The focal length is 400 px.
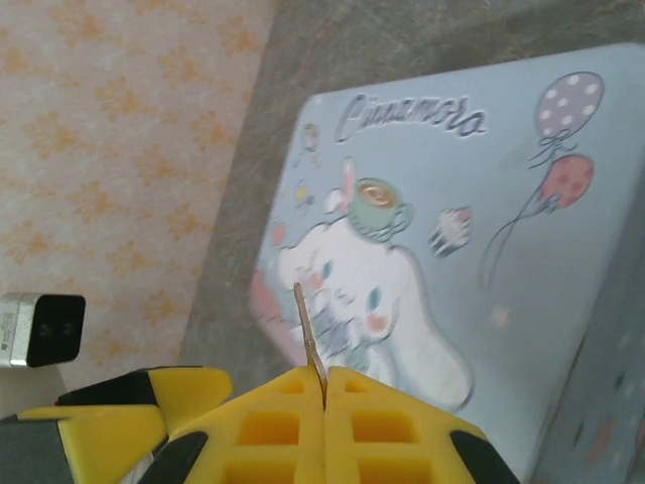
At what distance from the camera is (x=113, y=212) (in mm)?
552

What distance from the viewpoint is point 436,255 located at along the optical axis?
0.403 ft

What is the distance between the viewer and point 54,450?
0.519 feet

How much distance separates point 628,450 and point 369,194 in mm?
121

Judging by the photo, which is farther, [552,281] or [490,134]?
[490,134]

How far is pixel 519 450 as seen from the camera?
0.091m

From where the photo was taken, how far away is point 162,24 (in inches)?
20.73

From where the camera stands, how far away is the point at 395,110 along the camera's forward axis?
0.153 metres

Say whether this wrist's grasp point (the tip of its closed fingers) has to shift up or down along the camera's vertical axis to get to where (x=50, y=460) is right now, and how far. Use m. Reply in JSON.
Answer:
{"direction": "down", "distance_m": 0.054}

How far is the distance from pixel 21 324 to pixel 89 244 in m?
0.366

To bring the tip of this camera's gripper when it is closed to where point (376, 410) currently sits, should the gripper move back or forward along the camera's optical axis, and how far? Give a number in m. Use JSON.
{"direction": "back", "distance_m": 0.022}

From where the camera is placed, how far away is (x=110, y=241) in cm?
55.9

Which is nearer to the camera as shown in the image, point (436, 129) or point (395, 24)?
point (436, 129)

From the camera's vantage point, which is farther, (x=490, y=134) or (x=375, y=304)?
(x=375, y=304)

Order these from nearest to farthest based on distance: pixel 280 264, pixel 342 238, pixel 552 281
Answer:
pixel 552 281, pixel 342 238, pixel 280 264

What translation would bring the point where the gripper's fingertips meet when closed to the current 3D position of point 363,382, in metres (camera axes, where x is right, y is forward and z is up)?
(0.007, -0.012, 0.005)

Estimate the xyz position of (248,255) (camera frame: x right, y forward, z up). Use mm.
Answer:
(-88, 442, -19)

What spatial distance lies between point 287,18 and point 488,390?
20.22 inches

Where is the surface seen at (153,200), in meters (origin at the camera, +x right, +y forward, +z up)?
(-0.253, 0.575, 0.056)

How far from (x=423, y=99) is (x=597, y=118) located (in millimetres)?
61

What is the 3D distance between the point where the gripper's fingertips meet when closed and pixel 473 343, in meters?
0.042

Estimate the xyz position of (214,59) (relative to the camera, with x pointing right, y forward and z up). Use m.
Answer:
(-0.163, 0.569, 0.259)

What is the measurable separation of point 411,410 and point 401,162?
0.095 metres

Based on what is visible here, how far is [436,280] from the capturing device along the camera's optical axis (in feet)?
0.397

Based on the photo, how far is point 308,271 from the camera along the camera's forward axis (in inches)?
7.28

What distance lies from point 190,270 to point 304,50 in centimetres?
37.7

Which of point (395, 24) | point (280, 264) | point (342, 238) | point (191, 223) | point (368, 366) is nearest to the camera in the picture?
point (368, 366)
